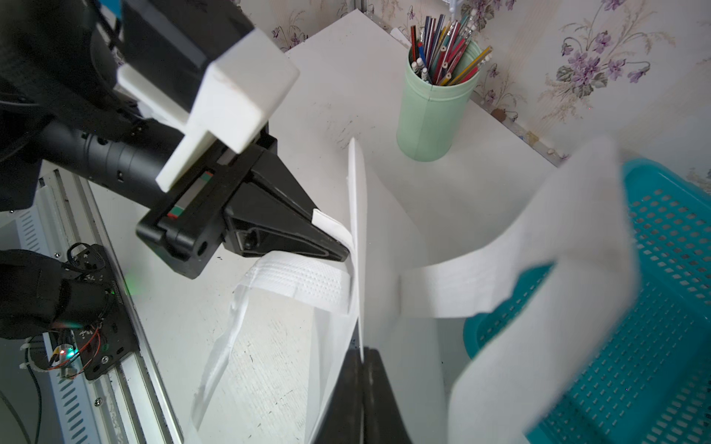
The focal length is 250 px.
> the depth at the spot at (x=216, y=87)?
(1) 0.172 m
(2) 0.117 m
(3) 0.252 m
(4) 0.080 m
(4) 0.080 m
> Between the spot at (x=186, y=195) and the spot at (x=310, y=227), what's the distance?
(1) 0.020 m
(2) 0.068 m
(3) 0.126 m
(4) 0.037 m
(2) 0.068 m
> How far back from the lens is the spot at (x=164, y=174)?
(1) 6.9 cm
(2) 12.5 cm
(2) 12.5 cm
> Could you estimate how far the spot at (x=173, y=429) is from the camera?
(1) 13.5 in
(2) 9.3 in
(1) 13.5 in
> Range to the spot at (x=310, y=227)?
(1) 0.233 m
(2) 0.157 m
(2) 0.157 m
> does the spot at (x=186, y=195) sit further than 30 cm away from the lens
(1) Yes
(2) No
(2) No
